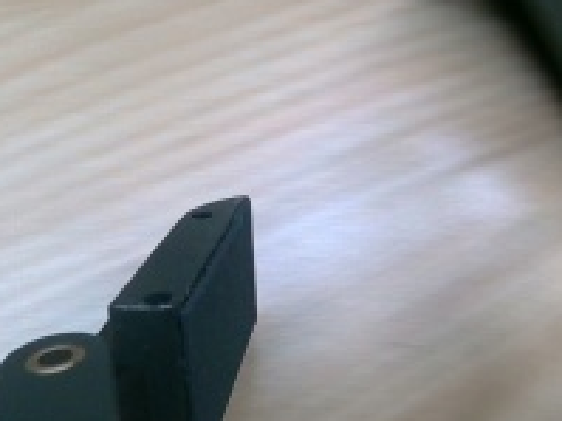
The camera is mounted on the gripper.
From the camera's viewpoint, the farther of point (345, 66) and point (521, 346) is point (345, 66).
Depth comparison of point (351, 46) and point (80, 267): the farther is point (351, 46).
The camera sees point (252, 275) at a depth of 11.7 cm.
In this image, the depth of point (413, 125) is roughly 14.0 cm.
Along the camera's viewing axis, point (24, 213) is 12.7 cm out.
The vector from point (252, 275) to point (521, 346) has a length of 5.3 cm.
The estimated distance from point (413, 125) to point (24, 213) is 8.4 cm.
